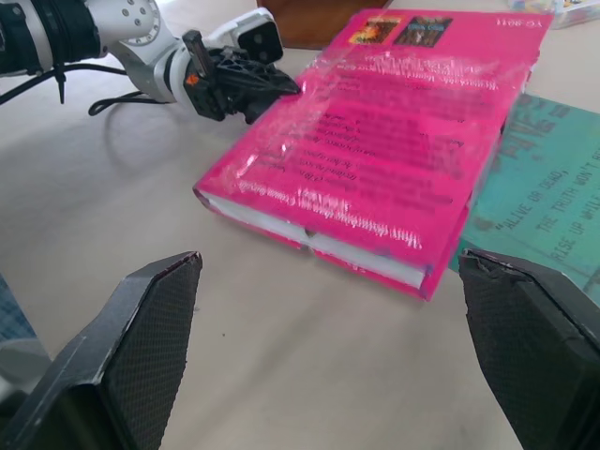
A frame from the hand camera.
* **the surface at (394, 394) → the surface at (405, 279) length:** 2 in
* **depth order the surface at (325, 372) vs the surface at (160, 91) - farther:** The surface at (160, 91)
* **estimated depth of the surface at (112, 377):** 2 in
